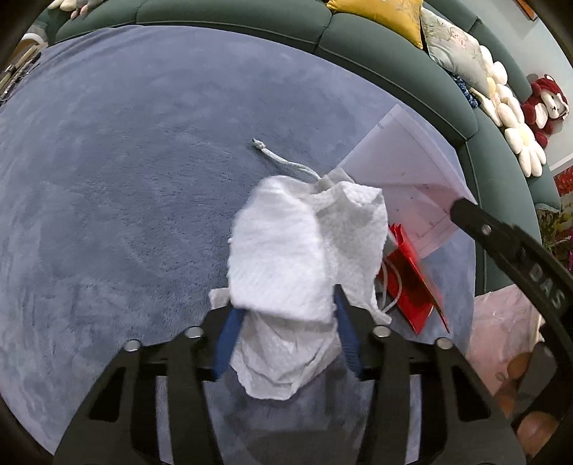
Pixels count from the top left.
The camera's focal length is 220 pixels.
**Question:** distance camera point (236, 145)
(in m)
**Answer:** 0.156

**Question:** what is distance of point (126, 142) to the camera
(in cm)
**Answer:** 13.1

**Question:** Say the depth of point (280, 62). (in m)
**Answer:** 0.205

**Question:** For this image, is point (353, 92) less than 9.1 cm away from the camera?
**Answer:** no

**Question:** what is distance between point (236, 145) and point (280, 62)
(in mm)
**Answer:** 148

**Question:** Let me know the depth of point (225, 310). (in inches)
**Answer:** 3.6

